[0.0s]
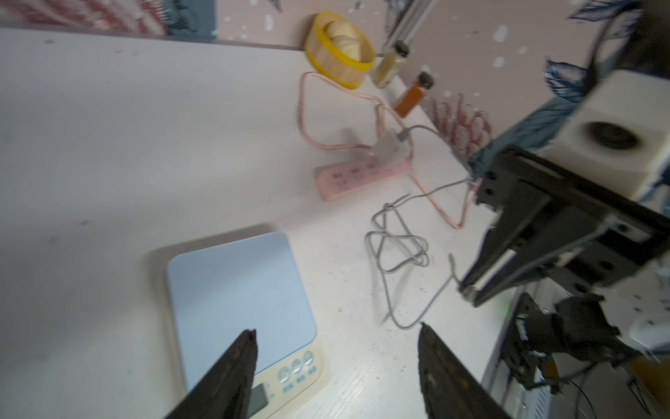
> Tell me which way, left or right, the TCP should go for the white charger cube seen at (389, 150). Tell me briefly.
Easy: right.
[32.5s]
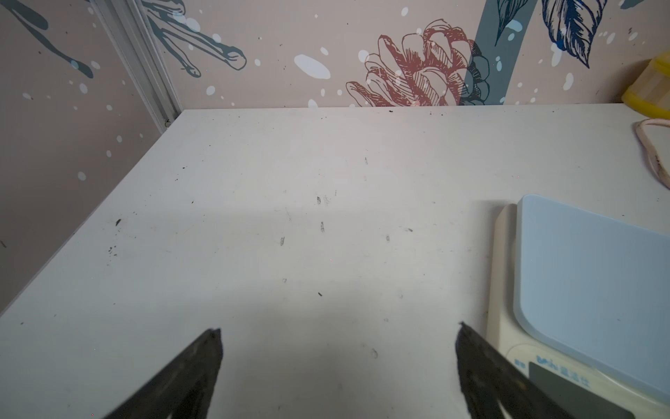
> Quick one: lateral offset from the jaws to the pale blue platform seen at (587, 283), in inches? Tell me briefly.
Probably 6.5 inches right.
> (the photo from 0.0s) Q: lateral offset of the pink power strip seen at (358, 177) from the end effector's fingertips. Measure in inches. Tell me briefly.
1.8 inches right.
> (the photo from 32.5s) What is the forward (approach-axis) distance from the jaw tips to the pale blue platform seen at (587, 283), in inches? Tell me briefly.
Estimated 2.1 inches.
